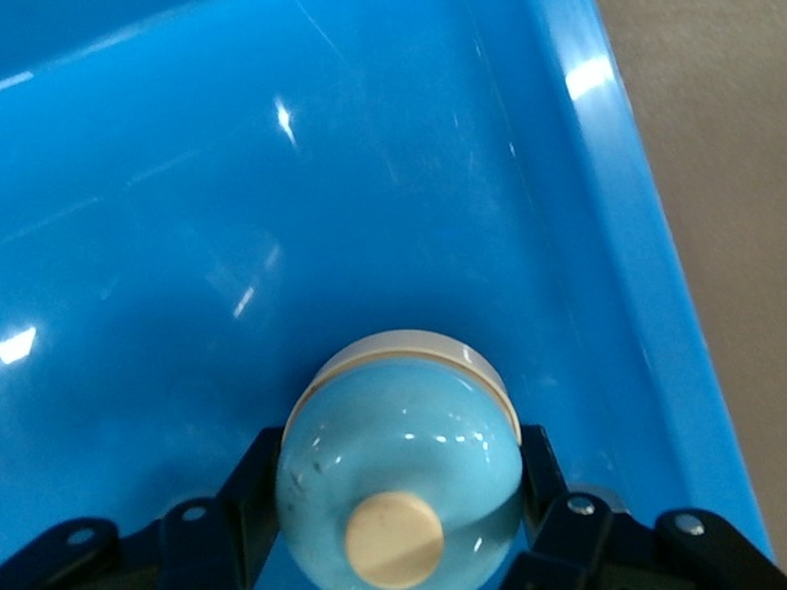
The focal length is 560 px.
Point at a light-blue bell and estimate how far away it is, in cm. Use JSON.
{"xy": [401, 476], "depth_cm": 11.1}
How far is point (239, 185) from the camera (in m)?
0.160
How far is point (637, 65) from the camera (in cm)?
15.6
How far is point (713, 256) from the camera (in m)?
0.158
